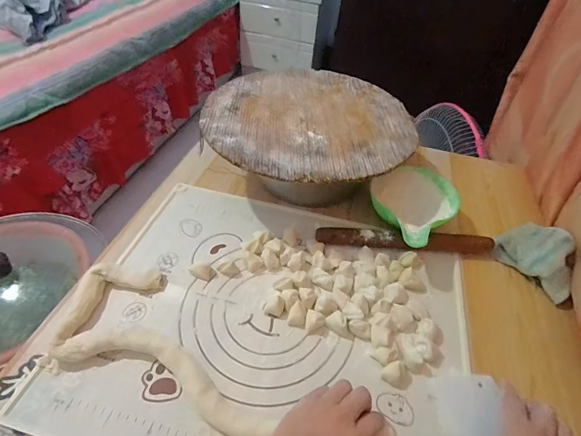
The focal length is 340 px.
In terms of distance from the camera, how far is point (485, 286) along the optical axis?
0.512m

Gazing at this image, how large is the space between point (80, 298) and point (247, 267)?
218mm

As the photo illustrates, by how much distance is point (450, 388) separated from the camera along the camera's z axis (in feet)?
1.326

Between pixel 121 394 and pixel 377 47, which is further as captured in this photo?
pixel 377 47

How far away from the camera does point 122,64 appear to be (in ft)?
3.734

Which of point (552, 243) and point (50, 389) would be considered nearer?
point (50, 389)

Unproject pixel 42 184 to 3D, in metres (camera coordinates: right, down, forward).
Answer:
(-0.708, -0.095, 0.980)

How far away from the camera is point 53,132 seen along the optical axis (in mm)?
960

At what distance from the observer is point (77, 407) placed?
1.227ft

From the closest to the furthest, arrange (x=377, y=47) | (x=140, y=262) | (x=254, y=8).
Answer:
(x=140, y=262), (x=377, y=47), (x=254, y=8)

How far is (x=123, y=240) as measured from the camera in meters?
0.541

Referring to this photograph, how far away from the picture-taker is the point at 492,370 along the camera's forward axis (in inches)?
16.87

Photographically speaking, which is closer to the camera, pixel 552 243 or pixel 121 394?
pixel 121 394

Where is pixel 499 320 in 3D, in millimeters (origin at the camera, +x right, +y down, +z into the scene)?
(298, 146, 477)

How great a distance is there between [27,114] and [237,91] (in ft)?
2.059

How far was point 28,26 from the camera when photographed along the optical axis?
1.076 meters

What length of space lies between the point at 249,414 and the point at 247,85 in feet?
1.808

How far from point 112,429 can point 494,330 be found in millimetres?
489

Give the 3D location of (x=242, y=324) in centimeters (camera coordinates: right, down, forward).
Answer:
(-6.3, 14.0, 44.6)

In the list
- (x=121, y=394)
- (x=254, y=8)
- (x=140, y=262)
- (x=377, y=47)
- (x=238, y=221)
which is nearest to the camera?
(x=121, y=394)

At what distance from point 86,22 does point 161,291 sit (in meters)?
1.248

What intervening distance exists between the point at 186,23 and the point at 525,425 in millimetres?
1643

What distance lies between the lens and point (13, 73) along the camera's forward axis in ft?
3.124
